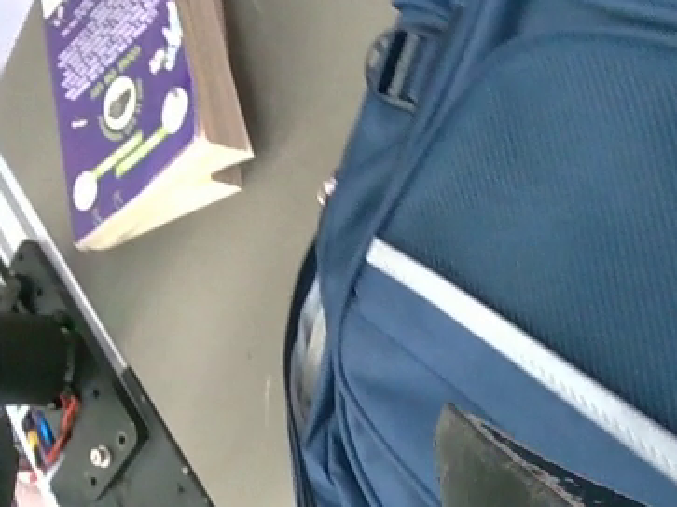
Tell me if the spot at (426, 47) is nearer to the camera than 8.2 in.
No.
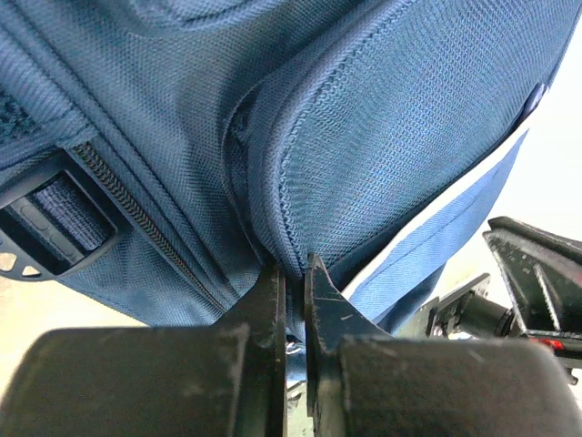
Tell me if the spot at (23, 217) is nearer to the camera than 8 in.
Yes.
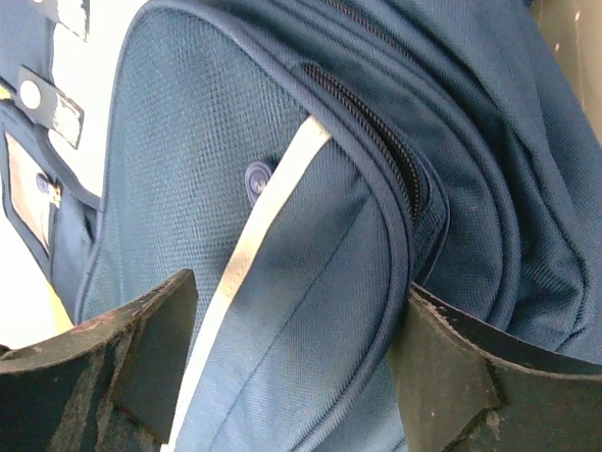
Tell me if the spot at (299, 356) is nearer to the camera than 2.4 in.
No.
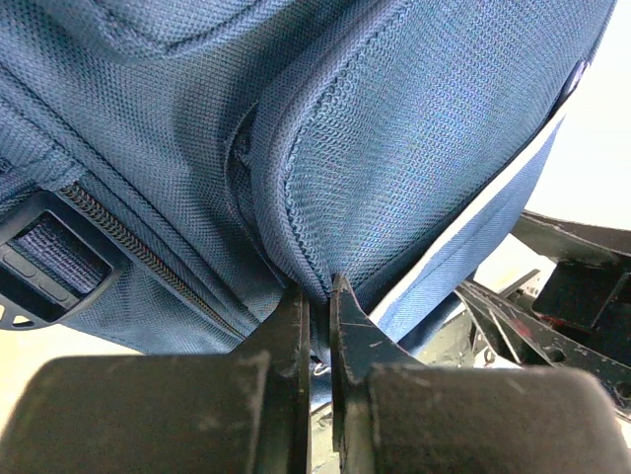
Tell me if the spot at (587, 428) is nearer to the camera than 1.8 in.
Yes.
